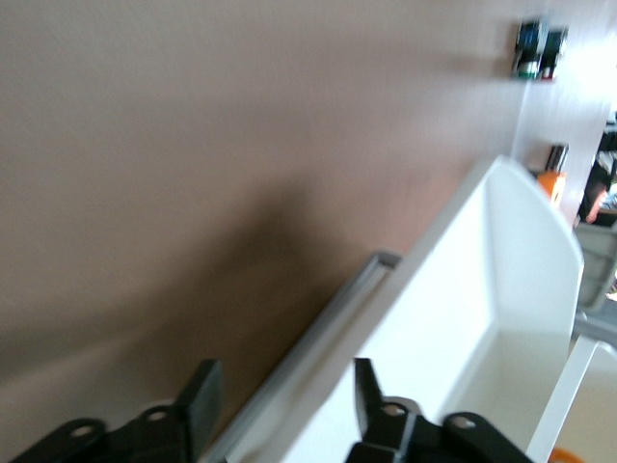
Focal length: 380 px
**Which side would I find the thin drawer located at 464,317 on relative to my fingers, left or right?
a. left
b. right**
b

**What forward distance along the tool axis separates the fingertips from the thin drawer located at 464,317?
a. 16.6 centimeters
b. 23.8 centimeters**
a

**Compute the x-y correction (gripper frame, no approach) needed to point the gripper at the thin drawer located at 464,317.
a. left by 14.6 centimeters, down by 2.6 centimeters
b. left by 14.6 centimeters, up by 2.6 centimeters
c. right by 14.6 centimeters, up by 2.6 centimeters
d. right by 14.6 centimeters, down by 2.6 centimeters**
d

